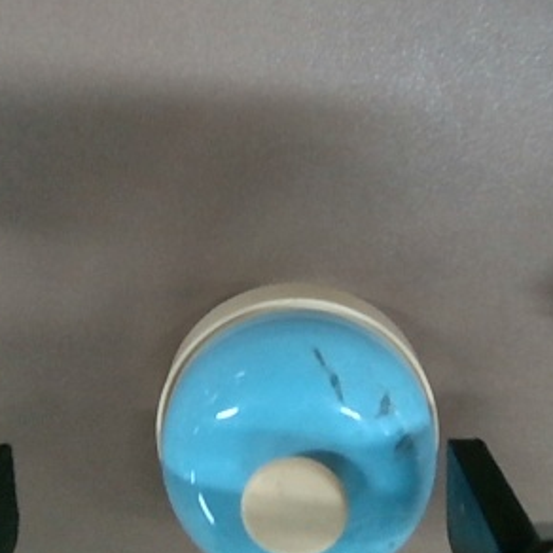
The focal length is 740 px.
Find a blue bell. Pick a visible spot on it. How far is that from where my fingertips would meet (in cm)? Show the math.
Where the fingertips would meet: pixel (230, 455), depth ≈ 16.4 cm
Blue bell: pixel (298, 466), depth ≈ 13.6 cm
Ahead = object depth − fingertip depth = 13.6 − 16.4 = -2.8 cm
Right of the fingertips ≈ 1.4 cm
Down from the fingertips ≈ -0.8 cm
Straight-line distance = √(ahead² + right² + down²) = √((-2.8)² + 1.4² + (-0.8)²) = 3.2 cm
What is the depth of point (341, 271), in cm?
16.9
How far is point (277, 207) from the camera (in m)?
0.168
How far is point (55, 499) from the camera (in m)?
0.176
